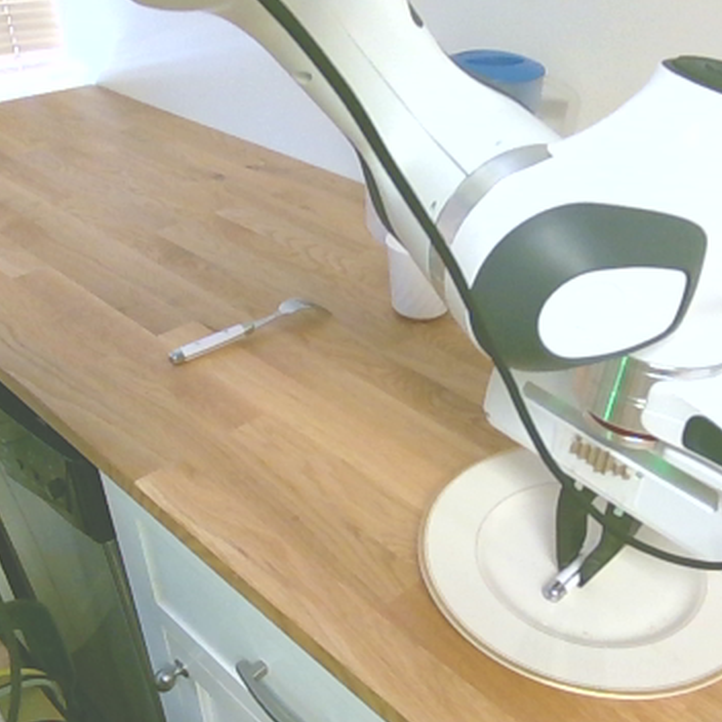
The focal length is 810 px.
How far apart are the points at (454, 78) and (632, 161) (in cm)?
11.1
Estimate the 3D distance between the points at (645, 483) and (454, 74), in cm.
25.3
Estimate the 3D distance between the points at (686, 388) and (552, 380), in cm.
10.0
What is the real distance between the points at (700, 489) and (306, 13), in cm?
31.9
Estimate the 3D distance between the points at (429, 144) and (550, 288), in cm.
11.3
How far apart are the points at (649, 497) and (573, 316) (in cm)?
18.2
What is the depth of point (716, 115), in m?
0.335
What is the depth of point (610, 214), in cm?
33.1
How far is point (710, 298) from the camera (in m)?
0.387
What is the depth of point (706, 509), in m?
0.461
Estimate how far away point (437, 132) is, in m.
0.396
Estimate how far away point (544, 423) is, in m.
0.525
